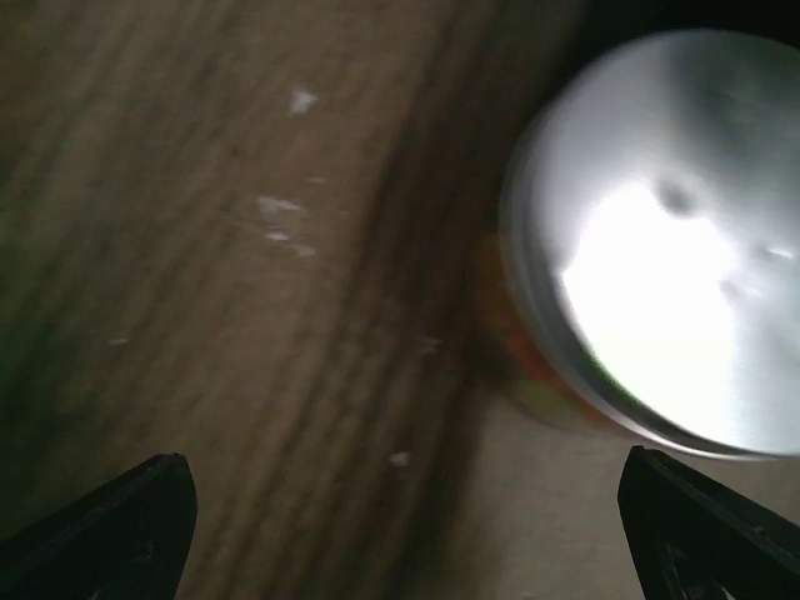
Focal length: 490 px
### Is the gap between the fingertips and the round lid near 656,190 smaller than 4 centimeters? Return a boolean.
false

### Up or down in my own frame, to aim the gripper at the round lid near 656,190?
up

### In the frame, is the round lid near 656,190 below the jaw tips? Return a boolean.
false

